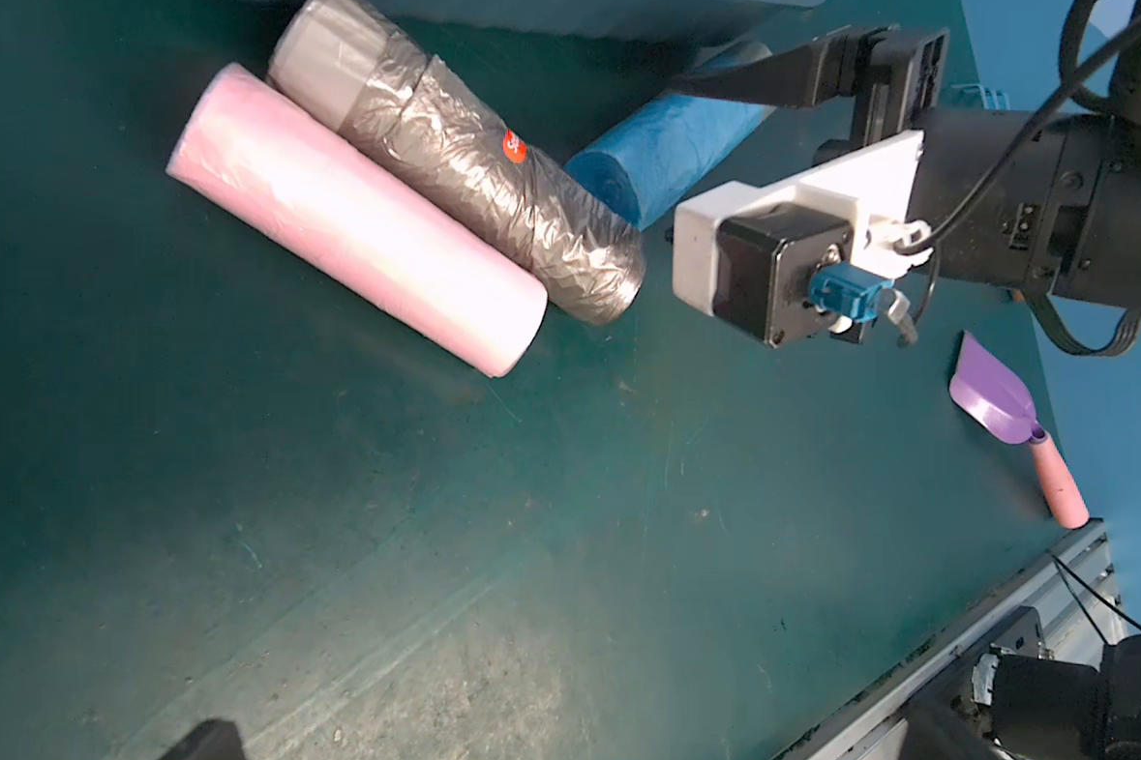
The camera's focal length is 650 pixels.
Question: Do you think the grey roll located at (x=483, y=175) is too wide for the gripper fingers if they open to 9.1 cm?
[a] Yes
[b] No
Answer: [b] No

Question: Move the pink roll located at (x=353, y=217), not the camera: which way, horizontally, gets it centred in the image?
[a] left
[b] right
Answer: [b] right

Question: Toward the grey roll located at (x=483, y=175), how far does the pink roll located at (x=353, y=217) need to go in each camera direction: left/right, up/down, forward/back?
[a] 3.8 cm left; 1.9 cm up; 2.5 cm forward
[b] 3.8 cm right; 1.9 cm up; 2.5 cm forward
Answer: [b] 3.8 cm right; 1.9 cm up; 2.5 cm forward

